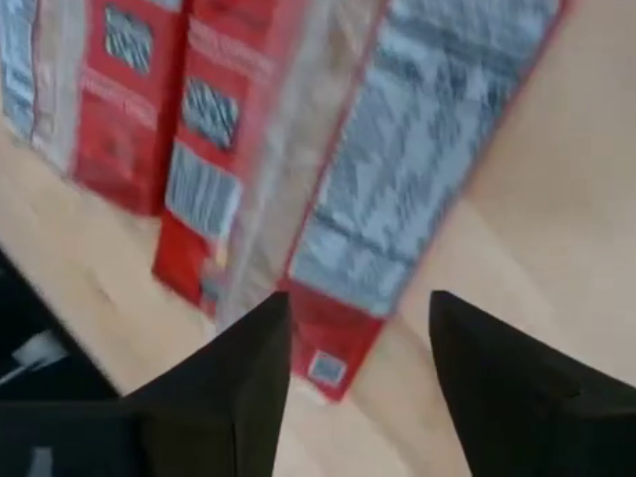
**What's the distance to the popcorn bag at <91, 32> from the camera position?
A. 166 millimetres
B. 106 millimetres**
A.

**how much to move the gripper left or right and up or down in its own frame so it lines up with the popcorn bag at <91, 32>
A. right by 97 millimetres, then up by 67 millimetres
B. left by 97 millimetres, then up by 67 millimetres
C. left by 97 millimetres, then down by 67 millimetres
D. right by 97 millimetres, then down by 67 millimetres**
B.

